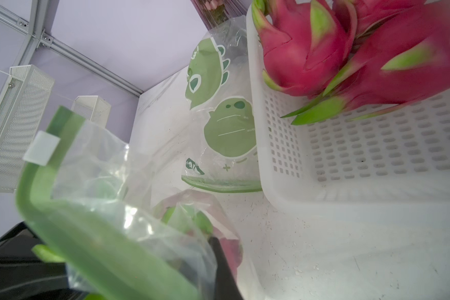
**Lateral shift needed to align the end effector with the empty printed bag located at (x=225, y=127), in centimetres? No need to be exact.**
right 4cm

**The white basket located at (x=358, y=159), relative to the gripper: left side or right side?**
right

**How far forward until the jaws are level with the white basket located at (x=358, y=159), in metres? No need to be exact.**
0.14m

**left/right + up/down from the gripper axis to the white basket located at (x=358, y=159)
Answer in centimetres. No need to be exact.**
right 21cm, down 3cm

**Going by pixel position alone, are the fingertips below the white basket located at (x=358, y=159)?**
yes

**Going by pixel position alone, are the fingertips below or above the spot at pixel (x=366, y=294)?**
above

